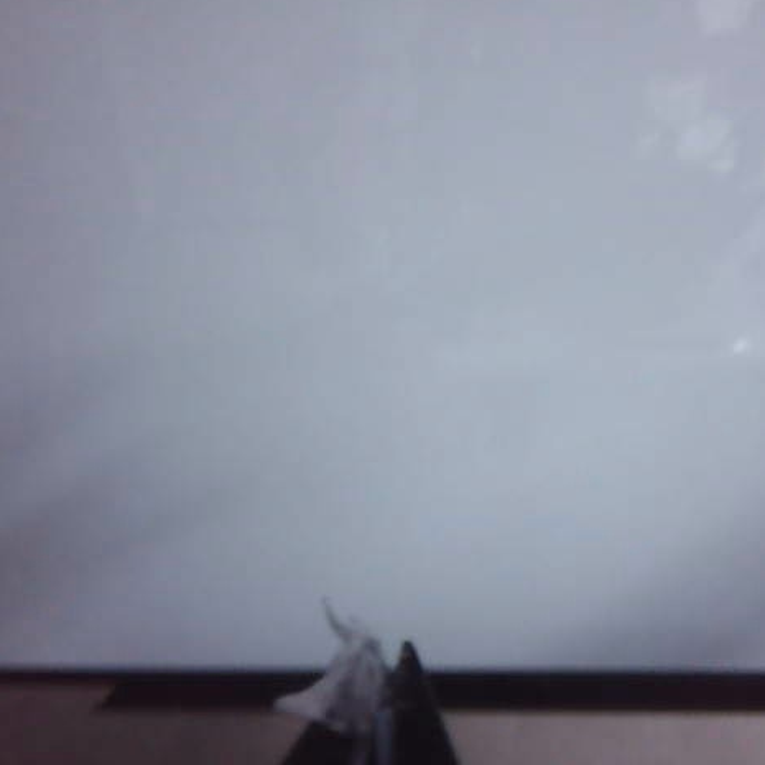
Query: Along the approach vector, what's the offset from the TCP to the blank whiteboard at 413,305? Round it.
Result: 36cm.
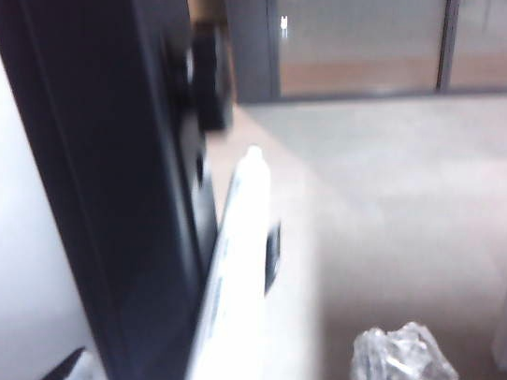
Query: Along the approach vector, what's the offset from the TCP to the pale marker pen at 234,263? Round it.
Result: 2cm.
